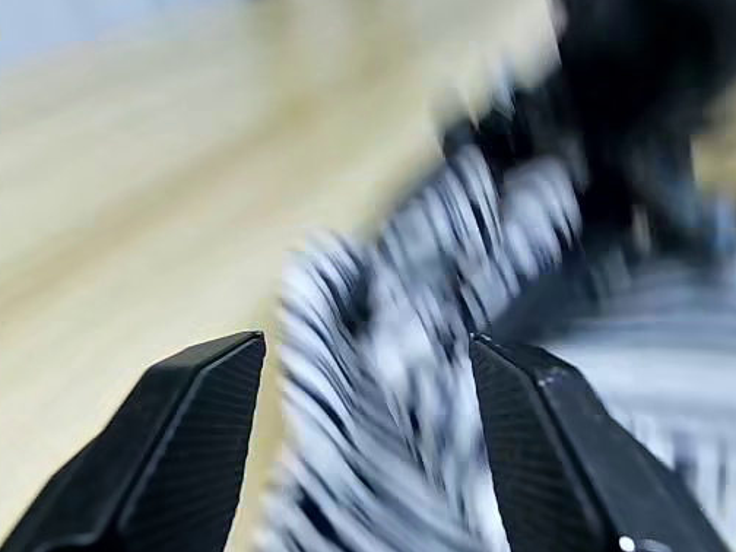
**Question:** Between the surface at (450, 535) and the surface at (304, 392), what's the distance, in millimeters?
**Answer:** About 65 millimeters.

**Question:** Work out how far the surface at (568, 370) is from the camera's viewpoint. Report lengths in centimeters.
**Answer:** That's 6.9 centimeters.

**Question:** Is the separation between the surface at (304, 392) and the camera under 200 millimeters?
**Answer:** yes

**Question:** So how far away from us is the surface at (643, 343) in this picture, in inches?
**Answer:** Approximately 5.9 inches.

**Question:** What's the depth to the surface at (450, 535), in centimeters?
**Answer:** Roughly 10.9 centimeters from the viewpoint.

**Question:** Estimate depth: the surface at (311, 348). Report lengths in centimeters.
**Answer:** 16.5 centimeters, roughly.

